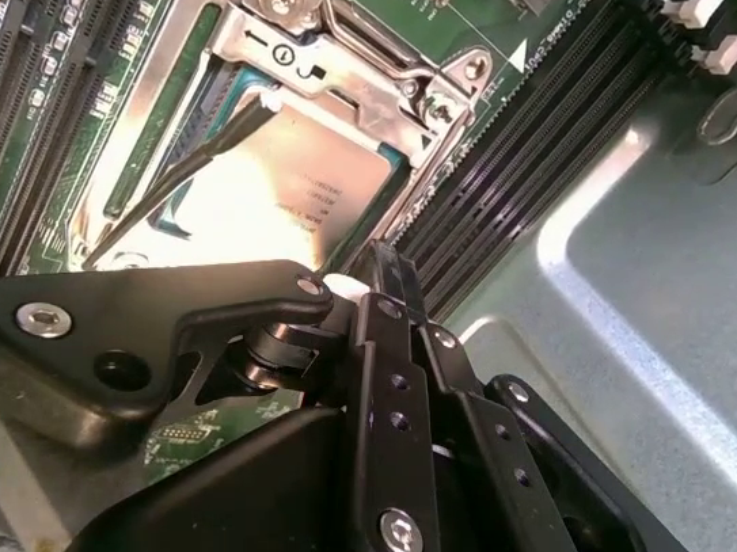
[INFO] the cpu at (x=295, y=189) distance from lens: 5.0 inches
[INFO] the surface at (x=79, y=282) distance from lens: 3.1 inches
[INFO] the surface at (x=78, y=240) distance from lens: 4.8 inches
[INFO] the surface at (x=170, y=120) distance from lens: 4.4 inches
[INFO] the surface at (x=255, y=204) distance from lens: 4.9 inches
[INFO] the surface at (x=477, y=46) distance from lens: 5.1 inches
